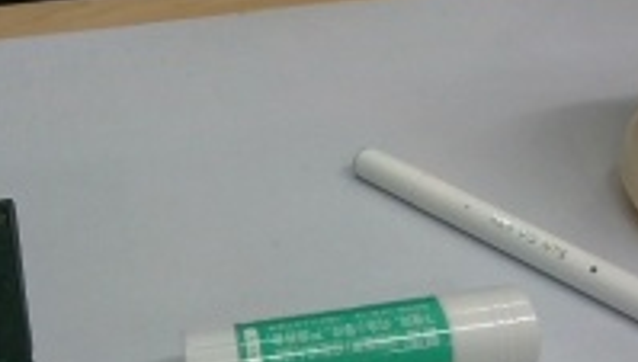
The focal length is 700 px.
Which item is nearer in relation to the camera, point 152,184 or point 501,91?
point 152,184

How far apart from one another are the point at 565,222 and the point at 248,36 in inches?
7.81

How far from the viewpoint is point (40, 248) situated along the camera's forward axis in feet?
0.80

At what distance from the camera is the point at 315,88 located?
33.7cm

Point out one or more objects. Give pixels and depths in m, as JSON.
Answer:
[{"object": "green glue stick", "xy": [360, 350], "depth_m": 0.183}, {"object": "white stick", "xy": [520, 245], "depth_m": 0.238}]

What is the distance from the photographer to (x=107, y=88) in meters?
0.33

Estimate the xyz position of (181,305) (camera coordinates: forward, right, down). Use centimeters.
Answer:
(22.4, -4.5, 4.1)

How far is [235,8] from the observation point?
0.46m

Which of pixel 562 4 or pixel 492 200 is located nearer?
pixel 492 200

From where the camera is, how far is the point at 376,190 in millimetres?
274

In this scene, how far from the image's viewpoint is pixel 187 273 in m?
0.23

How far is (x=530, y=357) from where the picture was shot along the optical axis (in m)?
0.19

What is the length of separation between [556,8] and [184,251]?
0.947 feet

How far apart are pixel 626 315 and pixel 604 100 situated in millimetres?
142

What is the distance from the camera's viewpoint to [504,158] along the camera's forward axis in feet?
0.96

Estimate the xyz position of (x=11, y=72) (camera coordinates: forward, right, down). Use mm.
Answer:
(342, -152, -54)

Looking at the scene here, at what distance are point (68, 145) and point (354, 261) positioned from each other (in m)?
0.14

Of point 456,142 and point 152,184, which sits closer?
point 152,184
